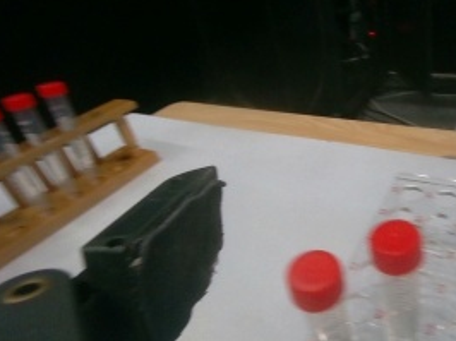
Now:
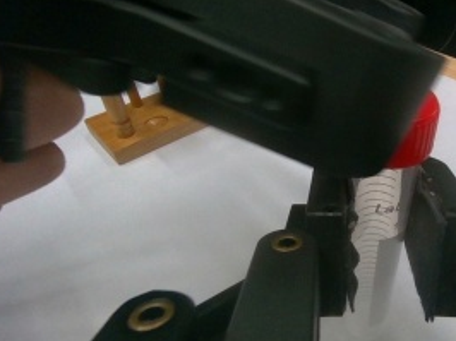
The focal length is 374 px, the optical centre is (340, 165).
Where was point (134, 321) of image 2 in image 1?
on the gripper
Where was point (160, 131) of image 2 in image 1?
out of view
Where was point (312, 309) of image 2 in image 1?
on the gripper
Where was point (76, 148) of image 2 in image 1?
out of view
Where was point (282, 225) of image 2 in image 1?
hidden
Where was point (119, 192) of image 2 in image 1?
out of view
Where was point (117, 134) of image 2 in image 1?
out of view
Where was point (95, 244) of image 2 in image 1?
out of view
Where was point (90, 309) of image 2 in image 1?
out of view
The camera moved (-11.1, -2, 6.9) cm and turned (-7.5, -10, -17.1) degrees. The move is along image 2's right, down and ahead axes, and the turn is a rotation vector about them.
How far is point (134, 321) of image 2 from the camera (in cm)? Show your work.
In image 1: it moves with the camera, so can't triangulate
Estimated depth ≈ 6.6 cm
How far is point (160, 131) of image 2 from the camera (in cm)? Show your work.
In image 1: out of view, so can't triangulate
Estimated depth ≈ 32.1 cm
